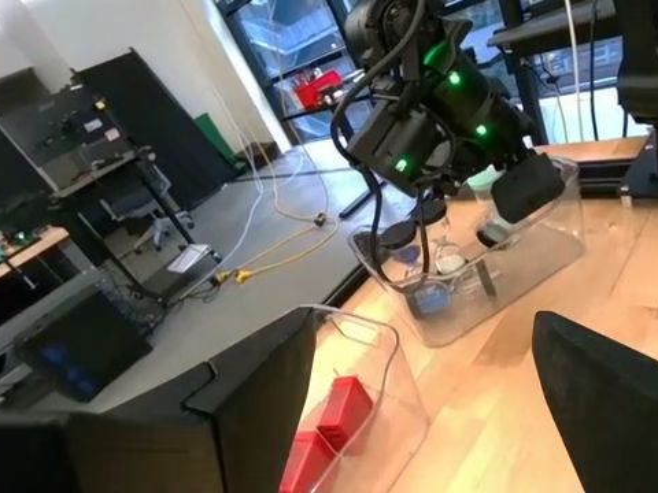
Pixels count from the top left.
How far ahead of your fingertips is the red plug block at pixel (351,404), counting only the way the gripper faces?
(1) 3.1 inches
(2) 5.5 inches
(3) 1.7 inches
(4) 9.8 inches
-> 4
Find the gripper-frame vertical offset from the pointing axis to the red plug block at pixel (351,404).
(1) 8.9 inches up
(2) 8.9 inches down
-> 2
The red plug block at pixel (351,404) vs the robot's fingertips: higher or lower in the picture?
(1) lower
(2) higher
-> 1
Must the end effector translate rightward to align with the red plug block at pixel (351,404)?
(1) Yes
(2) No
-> 2
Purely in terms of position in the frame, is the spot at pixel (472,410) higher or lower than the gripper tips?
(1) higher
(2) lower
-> 2
